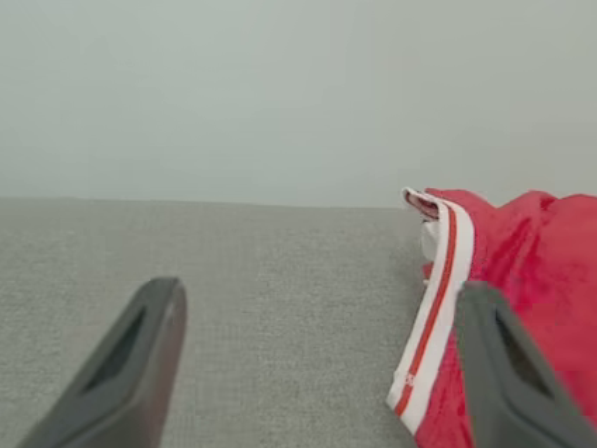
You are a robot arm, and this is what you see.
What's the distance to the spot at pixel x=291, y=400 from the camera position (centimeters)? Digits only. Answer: 29.9
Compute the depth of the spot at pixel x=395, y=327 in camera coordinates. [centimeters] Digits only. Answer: 35.2
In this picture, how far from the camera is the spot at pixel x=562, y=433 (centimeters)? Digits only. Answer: 7.5
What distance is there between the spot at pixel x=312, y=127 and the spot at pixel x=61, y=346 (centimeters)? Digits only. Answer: 40.0
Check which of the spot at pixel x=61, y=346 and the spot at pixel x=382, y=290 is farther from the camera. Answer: spot at pixel x=382, y=290
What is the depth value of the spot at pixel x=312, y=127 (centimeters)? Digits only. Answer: 67.1
